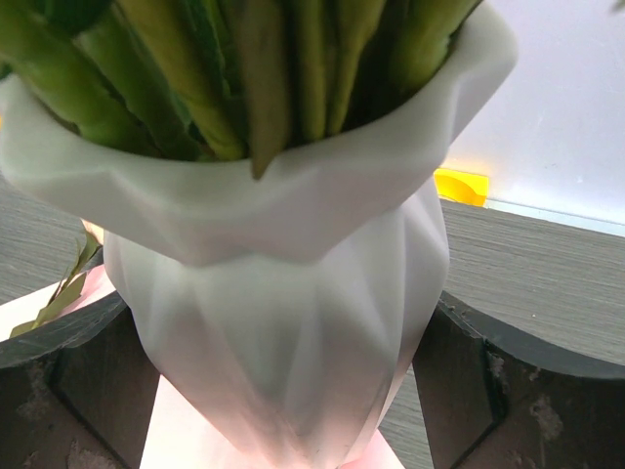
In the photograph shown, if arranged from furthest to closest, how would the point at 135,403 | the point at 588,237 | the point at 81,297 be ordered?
the point at 588,237 → the point at 81,297 → the point at 135,403

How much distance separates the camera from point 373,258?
75 mm

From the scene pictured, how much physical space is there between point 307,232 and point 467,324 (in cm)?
5.6

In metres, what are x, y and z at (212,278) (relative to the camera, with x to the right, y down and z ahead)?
(-0.017, 0.007, 0.070)

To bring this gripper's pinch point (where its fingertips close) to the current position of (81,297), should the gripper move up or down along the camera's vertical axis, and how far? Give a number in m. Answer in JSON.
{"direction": "down", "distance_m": 0.030}

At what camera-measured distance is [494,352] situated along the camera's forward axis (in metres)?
0.084

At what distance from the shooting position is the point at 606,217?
1.224ft

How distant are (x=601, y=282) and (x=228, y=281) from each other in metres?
0.335

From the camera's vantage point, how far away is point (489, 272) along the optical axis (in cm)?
32.3

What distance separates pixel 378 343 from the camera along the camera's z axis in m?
0.081

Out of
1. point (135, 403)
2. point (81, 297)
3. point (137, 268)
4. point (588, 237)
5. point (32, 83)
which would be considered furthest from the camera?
point (588, 237)

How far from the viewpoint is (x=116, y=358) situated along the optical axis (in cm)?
10.0

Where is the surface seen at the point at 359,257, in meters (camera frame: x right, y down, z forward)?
(0.008, 0.004, 0.073)

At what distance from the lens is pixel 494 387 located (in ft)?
0.273

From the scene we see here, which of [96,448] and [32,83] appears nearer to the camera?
[32,83]

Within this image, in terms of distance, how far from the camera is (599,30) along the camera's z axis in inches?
11.04

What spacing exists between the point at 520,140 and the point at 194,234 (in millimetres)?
351

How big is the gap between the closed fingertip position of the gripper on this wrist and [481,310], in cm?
20.2

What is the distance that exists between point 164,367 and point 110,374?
1.7 centimetres

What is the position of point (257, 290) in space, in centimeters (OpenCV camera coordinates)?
(-0.9, 0.9, 6.9)

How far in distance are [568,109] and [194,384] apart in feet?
1.117

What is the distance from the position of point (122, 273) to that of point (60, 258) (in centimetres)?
30.4

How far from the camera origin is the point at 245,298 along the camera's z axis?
0.070m

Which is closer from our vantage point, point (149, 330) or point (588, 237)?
point (149, 330)

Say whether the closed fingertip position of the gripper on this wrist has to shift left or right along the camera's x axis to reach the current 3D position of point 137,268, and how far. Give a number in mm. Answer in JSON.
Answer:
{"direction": "left", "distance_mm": 25}

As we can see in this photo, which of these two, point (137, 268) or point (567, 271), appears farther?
point (567, 271)

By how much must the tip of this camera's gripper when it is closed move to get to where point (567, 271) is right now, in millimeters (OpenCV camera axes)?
(201, 10, 174)
